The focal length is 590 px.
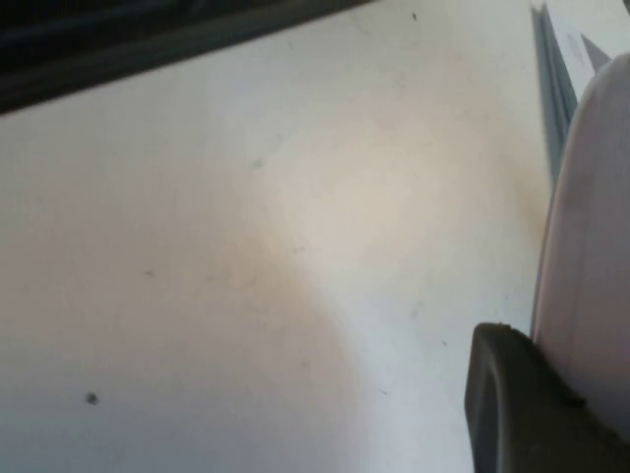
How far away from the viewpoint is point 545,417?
7.5cm

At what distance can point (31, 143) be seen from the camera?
206 mm

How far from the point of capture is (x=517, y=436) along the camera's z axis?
0.228 ft

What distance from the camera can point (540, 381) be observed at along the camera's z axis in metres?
0.087

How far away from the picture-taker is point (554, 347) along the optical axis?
97 millimetres
